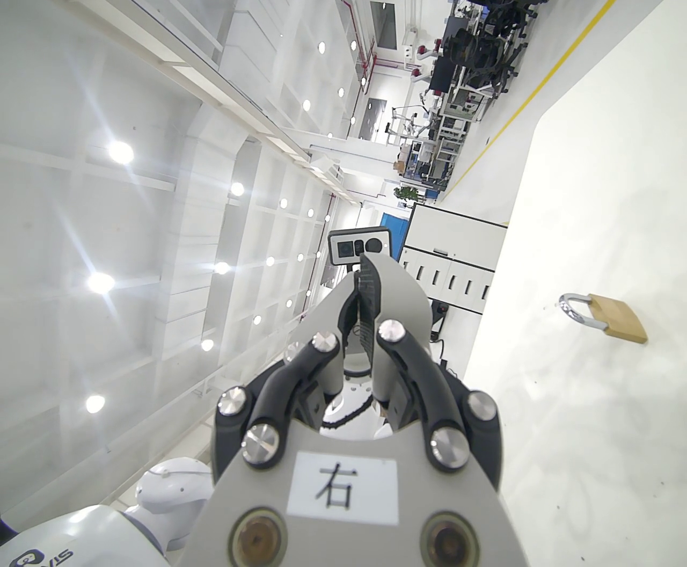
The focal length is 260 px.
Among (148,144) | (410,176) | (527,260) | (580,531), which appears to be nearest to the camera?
(580,531)

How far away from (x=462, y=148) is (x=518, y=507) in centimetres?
650.0

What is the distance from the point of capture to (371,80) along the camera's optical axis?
6.485 metres

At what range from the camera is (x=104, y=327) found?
2.740m

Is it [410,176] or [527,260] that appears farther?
[410,176]

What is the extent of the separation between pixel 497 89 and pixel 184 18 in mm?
4304

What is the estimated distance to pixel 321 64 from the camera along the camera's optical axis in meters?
5.068

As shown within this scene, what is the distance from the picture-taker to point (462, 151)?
5.630 meters

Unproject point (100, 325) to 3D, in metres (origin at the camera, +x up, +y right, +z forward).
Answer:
(-0.640, -2.847, 2.683)

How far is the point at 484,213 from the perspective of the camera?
3239mm

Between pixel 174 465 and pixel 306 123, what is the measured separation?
592.7 cm

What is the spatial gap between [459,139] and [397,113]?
5.749 ft

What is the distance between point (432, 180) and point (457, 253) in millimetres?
4398

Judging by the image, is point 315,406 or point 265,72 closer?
point 315,406

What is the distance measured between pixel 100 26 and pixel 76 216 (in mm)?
1652

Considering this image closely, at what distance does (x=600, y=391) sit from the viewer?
0.722ft

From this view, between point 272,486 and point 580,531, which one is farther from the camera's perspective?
point 580,531

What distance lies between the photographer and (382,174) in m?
5.448

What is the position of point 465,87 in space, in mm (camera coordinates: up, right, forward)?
(2892, 1829, 3997)

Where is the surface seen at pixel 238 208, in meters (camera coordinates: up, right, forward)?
(1.022, -1.860, 4.230)

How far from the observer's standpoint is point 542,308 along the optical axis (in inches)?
13.59

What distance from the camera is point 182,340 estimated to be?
3764mm

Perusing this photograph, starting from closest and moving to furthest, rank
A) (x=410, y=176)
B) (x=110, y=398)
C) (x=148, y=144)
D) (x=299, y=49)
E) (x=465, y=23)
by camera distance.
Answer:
(x=148, y=144), (x=110, y=398), (x=465, y=23), (x=299, y=49), (x=410, y=176)
